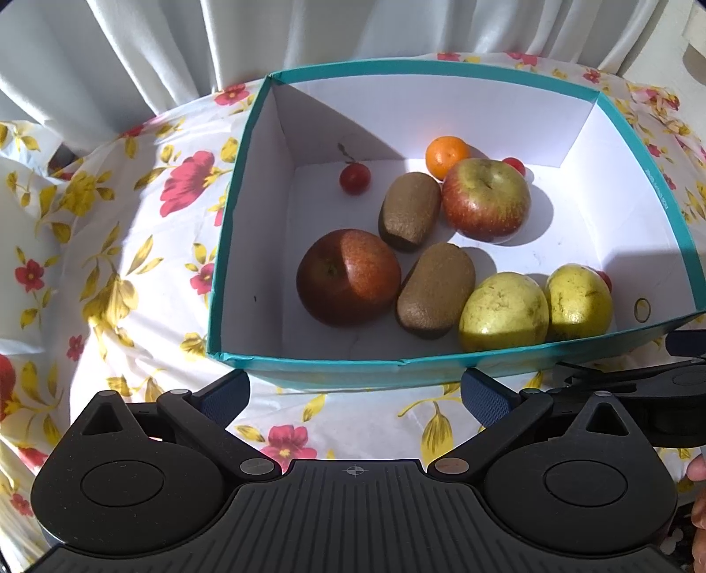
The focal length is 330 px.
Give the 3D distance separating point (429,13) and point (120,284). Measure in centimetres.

49.5

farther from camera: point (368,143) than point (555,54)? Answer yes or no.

No

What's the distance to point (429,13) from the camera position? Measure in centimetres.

31.3

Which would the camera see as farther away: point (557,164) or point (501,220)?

point (557,164)

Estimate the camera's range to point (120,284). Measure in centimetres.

27.0

